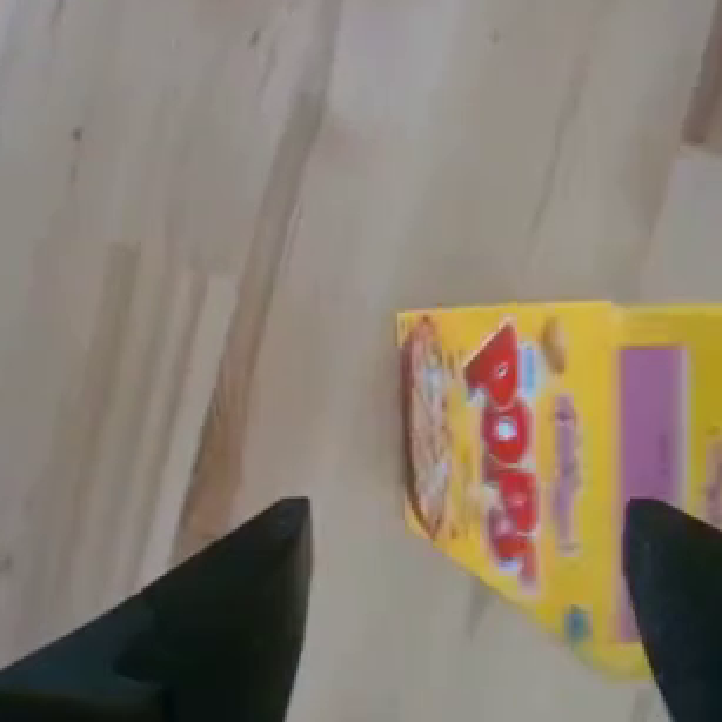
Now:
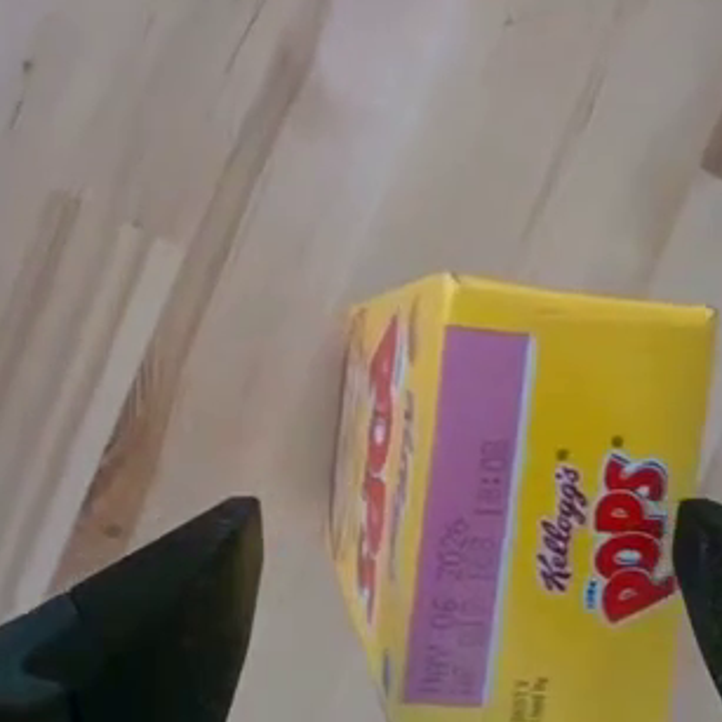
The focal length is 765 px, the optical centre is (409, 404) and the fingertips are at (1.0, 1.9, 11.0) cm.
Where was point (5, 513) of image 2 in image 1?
[113, 537]
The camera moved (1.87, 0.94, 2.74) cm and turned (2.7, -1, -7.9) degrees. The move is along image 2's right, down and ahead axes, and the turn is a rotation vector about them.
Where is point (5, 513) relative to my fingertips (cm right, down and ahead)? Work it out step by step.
Same point in image 1: (113, 537)
Lens distortion: small
Without the rotation = (113, 537) rotated by (-2.7, 1, 7.9) degrees = (108, 532)
Shift in x = 108 - 5 = 103 px
Pixels from centre = 108 - 409 = -301 px
Depth = (focal length * move right - pixels from centre * move ahead) / shift = (765 * 1.87 - (-301) * 2.74) / 103 = (1430.55 - (-824.74)) / 103 = 2255.29 / 103 = 21.9 cm
Right of the camera: about -11.7 cm
Down from the camera: about 3.2 cm
Offset = (right, down, depth) - fingertips = (-11.7, 3.2, 21.9) - (1.0, 1.9, 11.0) = (-12.7, 1.3, 10.9) cm
If I closed now, would that point be between the fingertips? no
